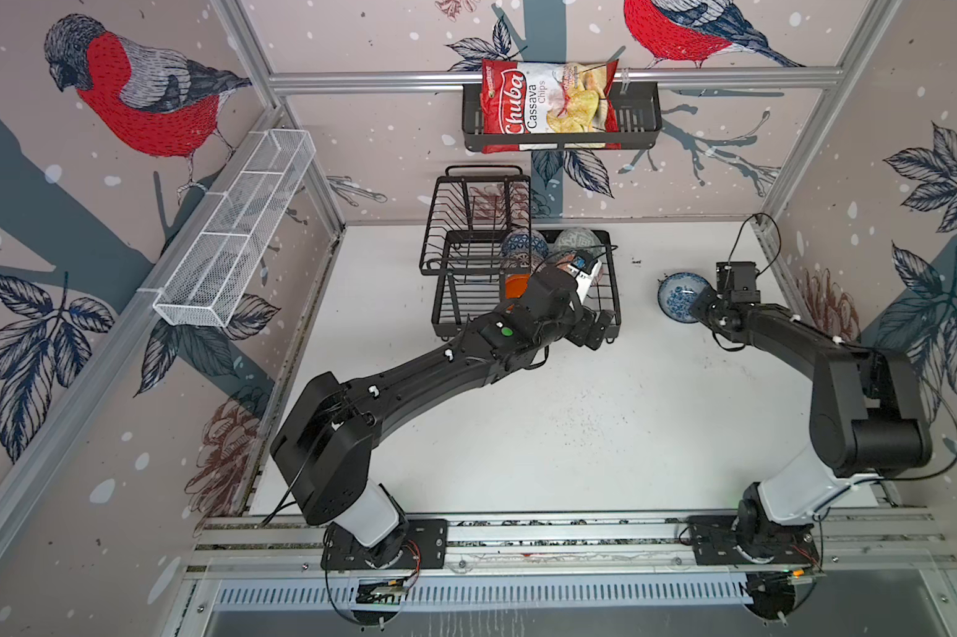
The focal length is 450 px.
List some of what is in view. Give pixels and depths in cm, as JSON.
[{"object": "dark blue patterned bowl", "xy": [525, 245], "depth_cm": 114.0}]
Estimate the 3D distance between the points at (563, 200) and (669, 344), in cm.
49.3
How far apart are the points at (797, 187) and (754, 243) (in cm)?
17.4
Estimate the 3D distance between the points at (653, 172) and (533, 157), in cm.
32.4
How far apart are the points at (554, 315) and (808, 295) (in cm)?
81.4
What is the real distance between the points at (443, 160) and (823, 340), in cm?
90.3
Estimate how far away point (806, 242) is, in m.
1.115
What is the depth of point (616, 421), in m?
0.884
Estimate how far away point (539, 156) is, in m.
1.155
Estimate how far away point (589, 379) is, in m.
0.947
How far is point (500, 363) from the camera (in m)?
0.565
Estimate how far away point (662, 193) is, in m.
1.247
